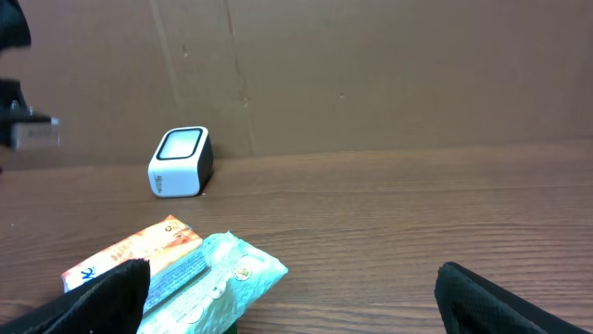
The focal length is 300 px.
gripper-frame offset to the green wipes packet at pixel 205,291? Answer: It's 5.6cm left, 7.9cm down and 6.6cm forward.
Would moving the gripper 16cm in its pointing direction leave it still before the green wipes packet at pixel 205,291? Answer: no
